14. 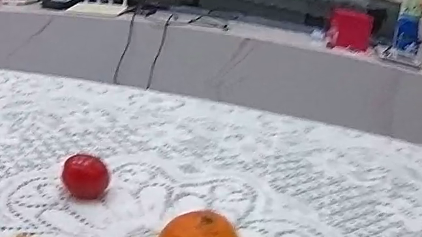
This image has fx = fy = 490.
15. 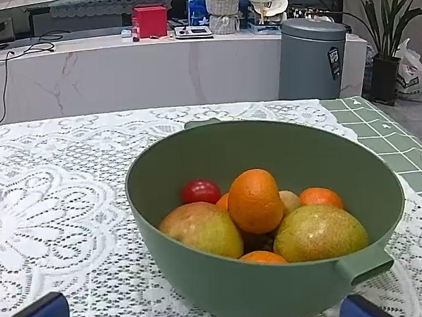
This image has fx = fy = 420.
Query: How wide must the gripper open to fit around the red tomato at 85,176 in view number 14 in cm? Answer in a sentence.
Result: The red tomato at 85,176 in view number 14 is roughly 3.3 centimetres across.
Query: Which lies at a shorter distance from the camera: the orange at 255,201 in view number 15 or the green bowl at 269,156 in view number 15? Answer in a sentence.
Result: Between the green bowl at 269,156 in view number 15 and the orange at 255,201 in view number 15, the nearer to the camera turns out to be the orange.
